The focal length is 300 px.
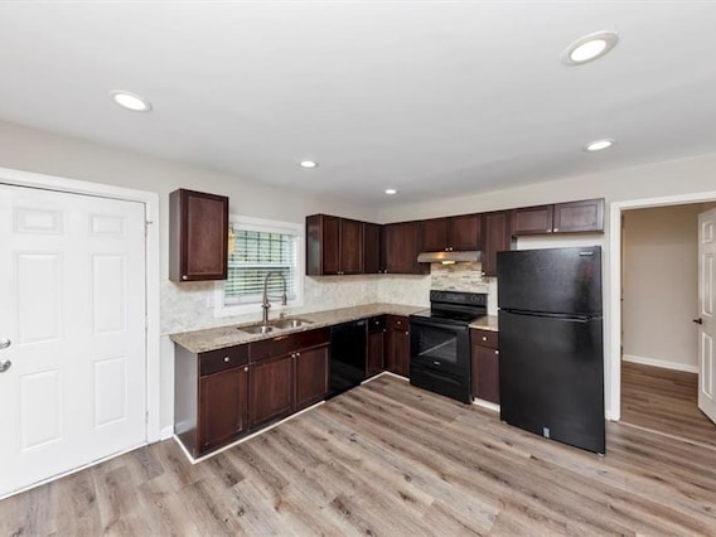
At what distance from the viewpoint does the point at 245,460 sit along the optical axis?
238 cm

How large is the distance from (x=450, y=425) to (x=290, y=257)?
2.57 m

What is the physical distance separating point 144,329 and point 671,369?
644 cm

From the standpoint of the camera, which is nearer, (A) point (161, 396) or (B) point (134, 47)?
(B) point (134, 47)

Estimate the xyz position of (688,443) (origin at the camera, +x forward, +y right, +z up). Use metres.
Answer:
(2.52, 2.81, -1.48)

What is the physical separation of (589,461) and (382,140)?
2.94m

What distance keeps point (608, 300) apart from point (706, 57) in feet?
7.31

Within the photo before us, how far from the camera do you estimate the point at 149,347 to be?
2596mm

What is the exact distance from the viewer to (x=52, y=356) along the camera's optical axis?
85.5 inches

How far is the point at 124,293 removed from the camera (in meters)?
2.47

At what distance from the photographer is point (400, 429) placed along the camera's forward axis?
111 inches

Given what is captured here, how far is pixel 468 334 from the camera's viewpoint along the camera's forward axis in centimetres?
328

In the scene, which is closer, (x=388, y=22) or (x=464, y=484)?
(x=388, y=22)

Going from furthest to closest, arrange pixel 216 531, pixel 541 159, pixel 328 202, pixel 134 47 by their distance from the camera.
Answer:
1. pixel 328 202
2. pixel 541 159
3. pixel 216 531
4. pixel 134 47

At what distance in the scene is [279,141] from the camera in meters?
2.26

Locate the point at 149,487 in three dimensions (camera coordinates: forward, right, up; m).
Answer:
(2.10, -1.43, -1.51)

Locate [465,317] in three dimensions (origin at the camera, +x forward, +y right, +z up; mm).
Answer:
(3627, 1305, -587)

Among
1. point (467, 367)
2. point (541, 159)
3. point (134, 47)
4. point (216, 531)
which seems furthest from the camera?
point (467, 367)

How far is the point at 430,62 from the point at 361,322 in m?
2.93

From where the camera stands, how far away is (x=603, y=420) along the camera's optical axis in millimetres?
2384

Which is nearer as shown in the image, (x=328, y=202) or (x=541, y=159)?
(x=541, y=159)

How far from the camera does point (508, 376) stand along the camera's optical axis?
2.85 meters

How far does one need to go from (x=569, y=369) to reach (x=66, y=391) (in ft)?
12.9
